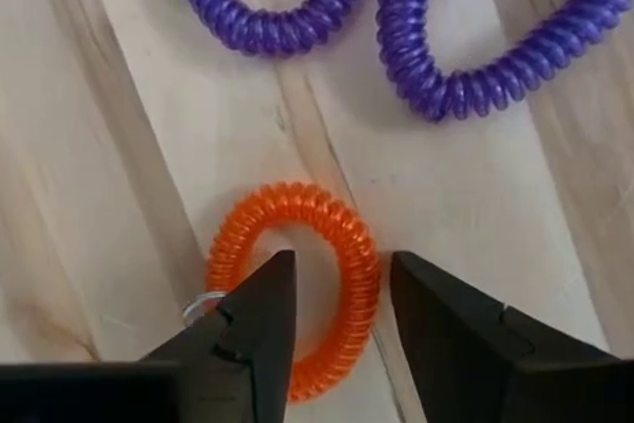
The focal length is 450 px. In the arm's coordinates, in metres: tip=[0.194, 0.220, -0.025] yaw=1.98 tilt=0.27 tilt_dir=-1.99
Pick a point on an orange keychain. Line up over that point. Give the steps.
Orange keychain: at (285, 203)
Where the gripper would land: (353, 268)
Offset right in the image ≈ -0.014 m
Offset up in the image ≈ 0.018 m
Image right, in the arm's axes = (cos(yaw), sin(yaw)) = (cos(1.98), sin(1.98)) = (-0.398, 0.917)
Image up, in the arm's axes = (-sin(yaw), cos(yaw)) = (-0.917, -0.398)
Move = offset right * image right + offset up * image up = -0.014 * (-0.398, 0.917) + 0.018 * (-0.917, -0.398) = (-0.011, -0.020) m
Target = tip + move = (0.194, 0.220) + (-0.011, -0.020) = (0.183, 0.200) m
Distance to move = sqrt((-0.011)^2 + (-0.020)^2) = 0.023 m
Lined up before the move (within 0.02 m)? 0.023 >= 0.02, so no
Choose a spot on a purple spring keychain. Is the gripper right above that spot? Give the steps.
Purple spring keychain: at (441, 96)
Where the gripper would land: (353, 268)
Offset right in the image ≈ 0.019 m
Offset up in the image ≈ 0.041 m
Image right, in the arm's axes = (cos(yaw), sin(yaw)) = (cos(1.98), sin(1.98)) = (-0.398, 0.917)
Image up, in the arm's axes = (-sin(yaw), cos(yaw)) = (-0.917, -0.398)
Move = offset right * image right + offset up * image up = 0.019 * (-0.398, 0.917) + 0.041 * (-0.917, -0.398) = (-0.045, 0.001) m
Target = tip + move = (0.194, 0.220) + (-0.045, 0.001) = (0.149, 0.221) m
Distance to move = sqrt((-0.045)^2 + 0.001^2) = 0.045 m
Lined up (within 0.02 m)? 0.045 >= 0.02, so no
